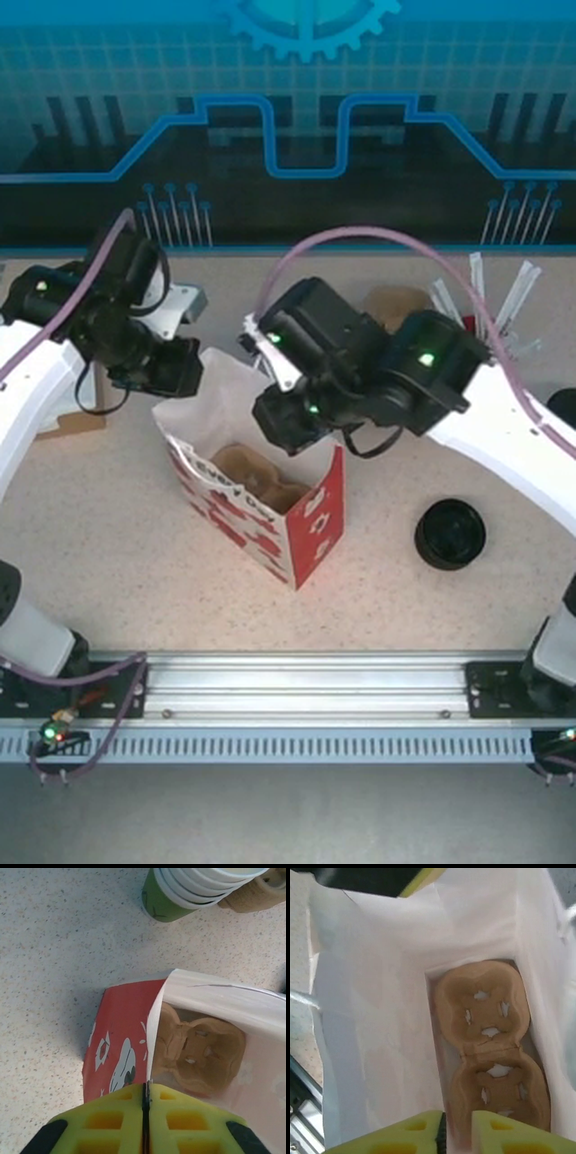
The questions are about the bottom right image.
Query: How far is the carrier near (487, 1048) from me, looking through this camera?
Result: 34.1 centimeters.
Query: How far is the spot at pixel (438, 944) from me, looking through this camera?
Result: 29.1 centimeters.
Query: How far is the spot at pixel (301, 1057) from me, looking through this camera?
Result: 44.6 centimeters.
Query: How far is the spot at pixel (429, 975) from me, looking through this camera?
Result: 36.6 centimeters.
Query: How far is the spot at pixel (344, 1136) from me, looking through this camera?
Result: 15.6 centimeters.
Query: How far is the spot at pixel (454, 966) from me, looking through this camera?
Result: 36.0 centimeters.
